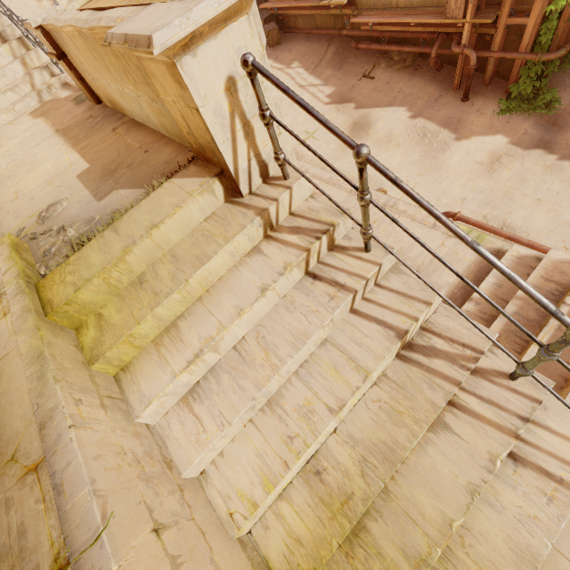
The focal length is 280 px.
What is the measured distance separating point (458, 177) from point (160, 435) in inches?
379

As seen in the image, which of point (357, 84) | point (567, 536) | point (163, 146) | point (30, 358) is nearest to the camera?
point (30, 358)

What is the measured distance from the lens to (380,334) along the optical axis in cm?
229

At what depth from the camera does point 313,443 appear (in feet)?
6.63

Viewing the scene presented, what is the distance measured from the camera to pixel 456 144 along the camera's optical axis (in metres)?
8.74

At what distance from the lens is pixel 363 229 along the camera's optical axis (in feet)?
7.39

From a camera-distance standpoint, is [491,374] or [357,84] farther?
[357,84]

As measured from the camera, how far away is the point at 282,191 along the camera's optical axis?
2566 mm

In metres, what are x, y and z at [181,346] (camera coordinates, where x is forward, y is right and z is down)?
(2.28, -0.83, 0.49)

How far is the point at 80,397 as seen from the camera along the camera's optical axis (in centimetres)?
179

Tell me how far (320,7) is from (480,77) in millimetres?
6771

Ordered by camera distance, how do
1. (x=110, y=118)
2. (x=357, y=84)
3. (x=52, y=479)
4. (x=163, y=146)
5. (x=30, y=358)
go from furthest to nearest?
(x=357, y=84)
(x=110, y=118)
(x=163, y=146)
(x=30, y=358)
(x=52, y=479)

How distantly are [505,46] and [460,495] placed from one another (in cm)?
1163

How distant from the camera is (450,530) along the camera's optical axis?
1939 millimetres

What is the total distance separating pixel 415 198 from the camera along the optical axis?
1663 millimetres

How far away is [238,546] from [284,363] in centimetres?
120

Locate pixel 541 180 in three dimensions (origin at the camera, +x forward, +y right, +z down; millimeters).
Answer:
(7648, 6872, -2808)

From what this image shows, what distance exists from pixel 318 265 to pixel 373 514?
6.40 ft

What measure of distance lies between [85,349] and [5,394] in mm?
518

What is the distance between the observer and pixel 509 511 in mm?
2057

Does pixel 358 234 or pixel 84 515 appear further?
pixel 358 234

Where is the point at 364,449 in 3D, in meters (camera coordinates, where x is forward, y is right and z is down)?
(2.12, 0.59, 1.23)

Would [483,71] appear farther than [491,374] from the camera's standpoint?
Yes
